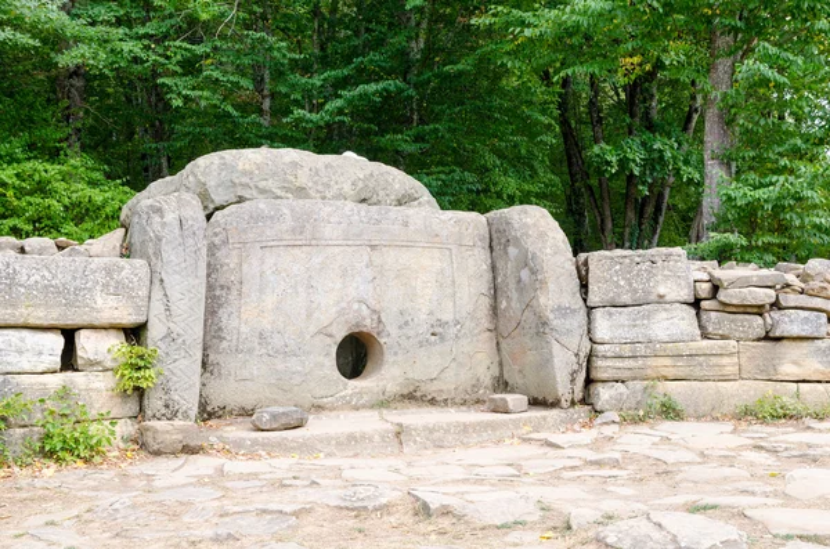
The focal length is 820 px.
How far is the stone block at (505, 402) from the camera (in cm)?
657.8
